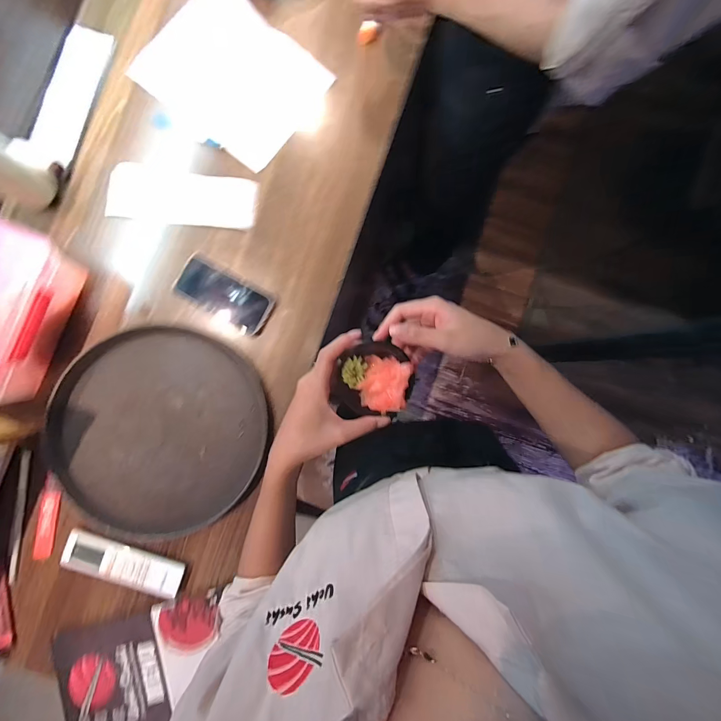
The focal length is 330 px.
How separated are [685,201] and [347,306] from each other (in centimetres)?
134.3

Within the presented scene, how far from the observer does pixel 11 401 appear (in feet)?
1.672

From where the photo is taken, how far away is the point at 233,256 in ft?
1.852

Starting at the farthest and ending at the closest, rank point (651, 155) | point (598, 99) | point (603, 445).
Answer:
point (651, 155) > point (598, 99) > point (603, 445)

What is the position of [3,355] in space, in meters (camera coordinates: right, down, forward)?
(-0.515, -0.007, 0.470)

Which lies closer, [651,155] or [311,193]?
[311,193]

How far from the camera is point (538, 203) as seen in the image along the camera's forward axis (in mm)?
1520

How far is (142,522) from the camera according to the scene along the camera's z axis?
54.4 centimetres

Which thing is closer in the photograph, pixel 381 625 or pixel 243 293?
pixel 381 625

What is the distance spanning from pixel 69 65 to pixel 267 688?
0.937m

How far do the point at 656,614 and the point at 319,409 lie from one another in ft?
0.897

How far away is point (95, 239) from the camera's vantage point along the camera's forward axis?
0.578 metres

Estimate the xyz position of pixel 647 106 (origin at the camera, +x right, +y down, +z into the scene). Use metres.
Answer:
(1.094, -0.966, 1.243)

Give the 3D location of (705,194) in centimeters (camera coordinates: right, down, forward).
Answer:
(121.9, -58.6, 115.2)

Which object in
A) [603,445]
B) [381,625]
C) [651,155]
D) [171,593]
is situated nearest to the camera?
[381,625]

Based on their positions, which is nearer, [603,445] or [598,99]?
[603,445]

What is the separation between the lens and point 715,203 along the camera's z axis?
1140 mm

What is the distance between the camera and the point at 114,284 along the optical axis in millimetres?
573

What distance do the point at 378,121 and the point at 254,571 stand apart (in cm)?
73.1

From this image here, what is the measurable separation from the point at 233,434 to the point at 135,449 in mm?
163

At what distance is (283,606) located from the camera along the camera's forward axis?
250mm

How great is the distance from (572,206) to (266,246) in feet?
5.117

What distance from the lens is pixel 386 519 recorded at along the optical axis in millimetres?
277
